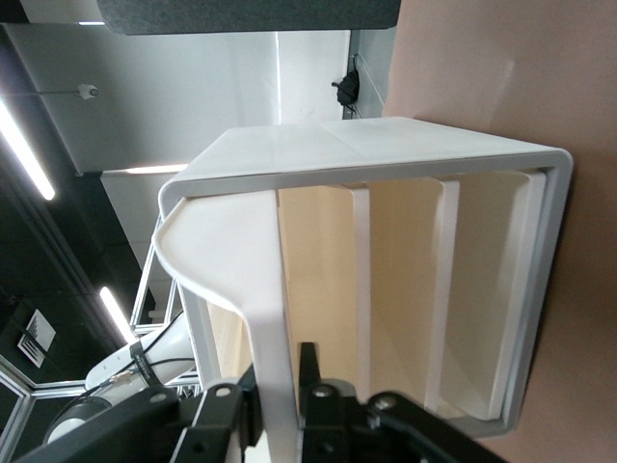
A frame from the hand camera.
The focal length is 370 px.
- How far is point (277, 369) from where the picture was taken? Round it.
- Roughly 12 centimetres
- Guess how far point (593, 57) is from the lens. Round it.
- Roughly 25 centimetres
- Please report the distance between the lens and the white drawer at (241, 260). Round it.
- Roughly 15 centimetres
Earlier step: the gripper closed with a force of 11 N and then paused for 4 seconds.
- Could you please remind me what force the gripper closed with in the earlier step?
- The gripper closed with a force of 11 N.
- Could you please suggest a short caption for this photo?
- Gripper beside a white storage unit
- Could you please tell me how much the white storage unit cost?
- Sorry, the photo can't show that.
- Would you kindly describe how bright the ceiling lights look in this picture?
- The ceiling lights look very bright, appearing as glowing white strips against a dark ceiling.
